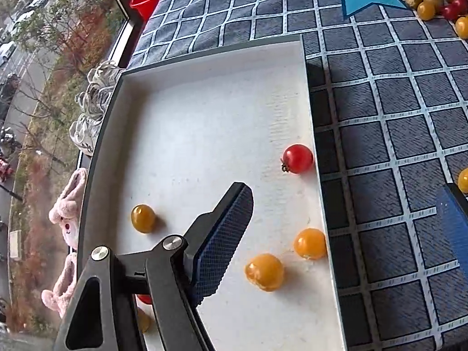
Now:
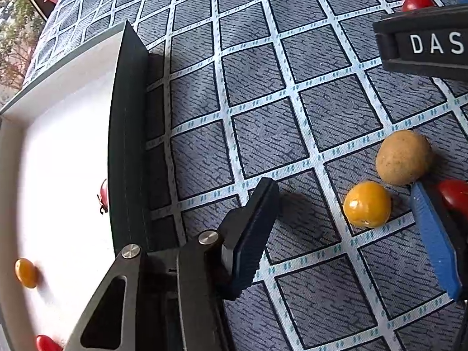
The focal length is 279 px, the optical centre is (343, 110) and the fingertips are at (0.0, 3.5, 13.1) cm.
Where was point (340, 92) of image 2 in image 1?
[453, 116]
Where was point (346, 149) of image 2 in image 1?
[457, 150]
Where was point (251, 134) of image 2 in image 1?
[400, 133]
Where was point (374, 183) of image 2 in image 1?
out of view
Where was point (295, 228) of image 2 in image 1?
[426, 191]
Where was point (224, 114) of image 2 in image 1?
[381, 118]
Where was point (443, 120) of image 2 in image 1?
out of view
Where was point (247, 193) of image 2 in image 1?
[398, 168]
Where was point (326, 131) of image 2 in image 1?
[446, 138]
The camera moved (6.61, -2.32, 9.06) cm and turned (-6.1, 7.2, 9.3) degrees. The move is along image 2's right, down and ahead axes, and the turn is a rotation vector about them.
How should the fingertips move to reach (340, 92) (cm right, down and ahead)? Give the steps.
In image 1: (453, 116)
Lens distortion: too large to triangulate
Depth by eye ≈ 15.0 cm
Right of the camera = (x − centre x) × depth ÷ focal length = (340 − 343) × 15.0 ÷ 279 = -0.2 cm
Down from the camera = (y − centre y) × depth ÷ focal length = (92 − 110) × 15.0 ÷ 279 = -1.0 cm
Offset = (right, down, depth) − fingertips = (-0.2, -1.0, 15.0) − (0.0, 3.5, 13.1) = (-0.2, -4.5, 1.9) cm
If I closed now, would that point be between the fingertips? no
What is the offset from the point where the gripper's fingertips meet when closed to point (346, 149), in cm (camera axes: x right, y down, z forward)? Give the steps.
In image 1: (457, 150)
Lens distortion: too large to triangulate
Depth by eye ≈ 13.4 cm
Right of the camera = (x − centre x) × depth ÷ focal length = (346 − 343) × 13.4 ÷ 279 = 0.1 cm
Down from the camera = (y − centre y) × depth ÷ focal length = (149 − 110) × 13.4 ÷ 279 = 1.9 cm
Offset = (right, down, depth) − fingertips = (0.1, 1.9, 13.4) − (0.0, 3.5, 13.1) = (0.1, -1.6, 0.3) cm
If I closed now, would that point be between the fingertips? maybe
